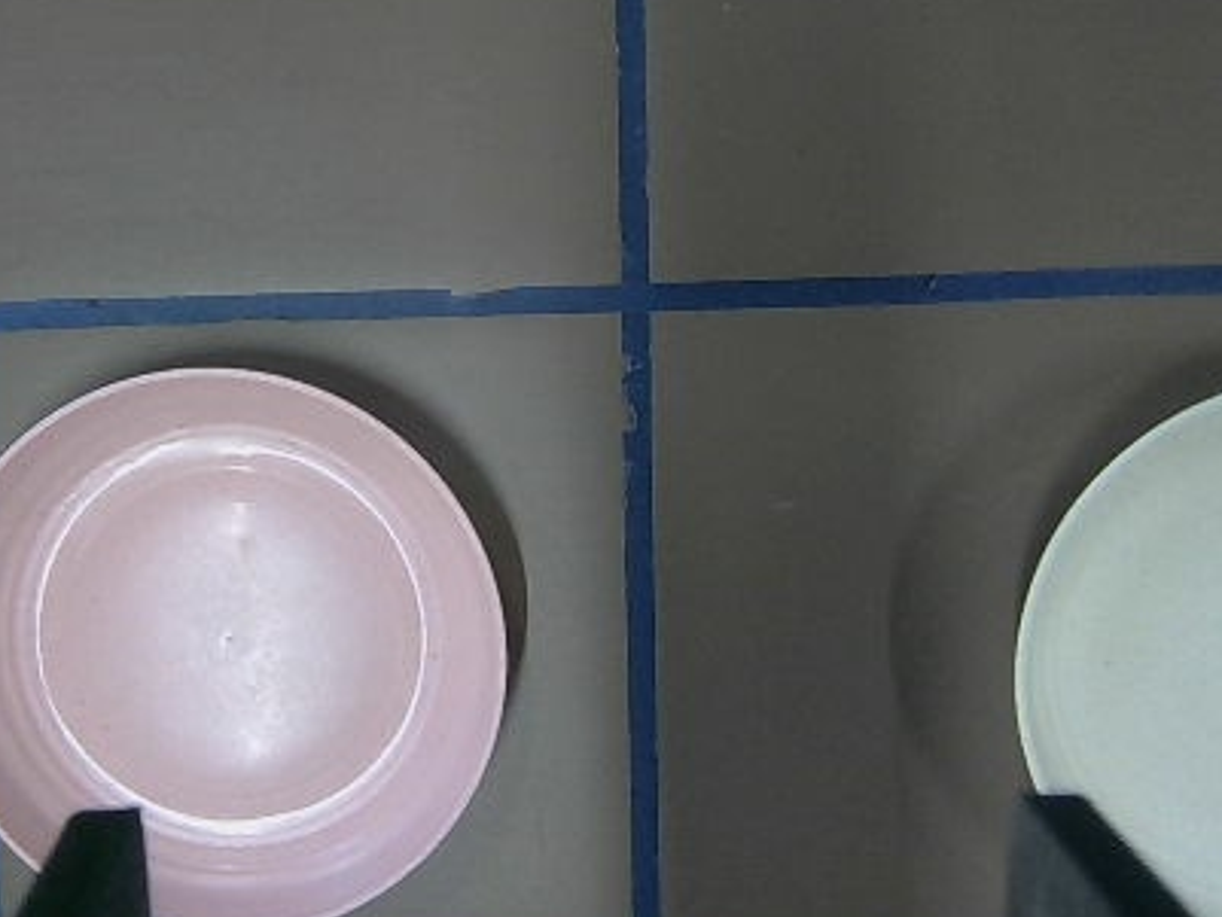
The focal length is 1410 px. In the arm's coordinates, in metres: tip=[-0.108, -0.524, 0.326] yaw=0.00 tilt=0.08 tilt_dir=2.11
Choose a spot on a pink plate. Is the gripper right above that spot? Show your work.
Pink plate: pixel (217, 623)
Spot straight below the gripper: (543, 444)
Gap right in the image: about -0.120 m
Gap up in the image: about -0.063 m
Image right, in the arm's axes = (cos(yaw), sin(yaw)) = (cos(0.00), sin(0.00)) = (1.000, 0.000)
Image up, in the arm's axes = (-sin(yaw), cos(yaw)) = (0.000, 1.000)
Move = gap right * image right + gap up * image up = -0.120 * (1.000, 0.000) + (-0.063) * (0.000, 1.000) = (-0.120, -0.063) m
New position = tip + move = (-0.108, -0.524) + (-0.120, -0.063) = (-0.228, -0.587) m
Distance to move = sqrt((-0.120)^2 + (-0.063)^2) = 0.136 m
Lined up (within 0.02 m)? 0.136 >= 0.02, so no
